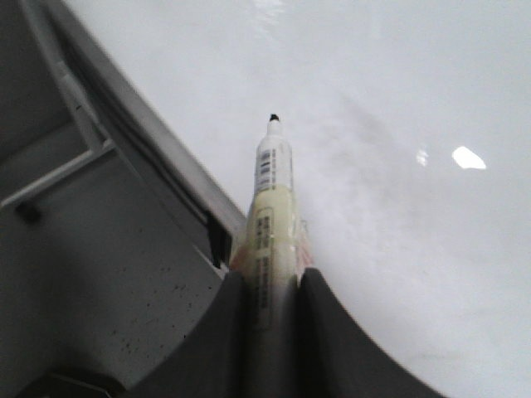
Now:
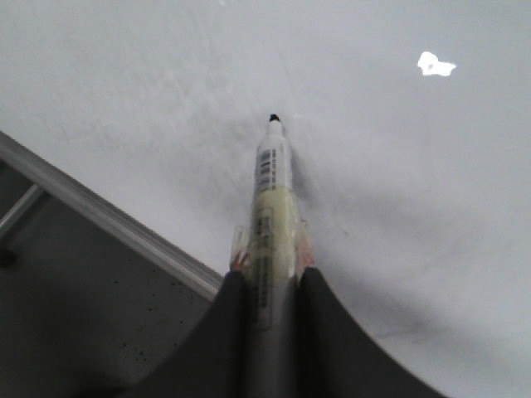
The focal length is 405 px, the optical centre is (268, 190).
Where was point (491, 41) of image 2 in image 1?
out of view
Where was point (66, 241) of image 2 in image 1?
[92, 217]
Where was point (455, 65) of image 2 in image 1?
out of view
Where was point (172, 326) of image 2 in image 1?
[164, 327]
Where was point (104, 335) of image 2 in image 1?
[98, 315]
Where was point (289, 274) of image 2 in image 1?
moved
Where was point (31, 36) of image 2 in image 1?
[218, 58]
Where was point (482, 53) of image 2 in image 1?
out of view
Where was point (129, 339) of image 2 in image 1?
[120, 327]
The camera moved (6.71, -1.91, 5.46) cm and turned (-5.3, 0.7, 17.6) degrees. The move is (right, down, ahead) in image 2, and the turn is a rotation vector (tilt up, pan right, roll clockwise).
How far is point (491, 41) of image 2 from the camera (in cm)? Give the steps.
Match in image 1: out of view, so can't triangulate
Depth by eye ≈ 14.3 cm
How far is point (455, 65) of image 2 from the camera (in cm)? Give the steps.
Match in image 1: out of view, so can't triangulate
Depth by eye ≈ 15.1 cm
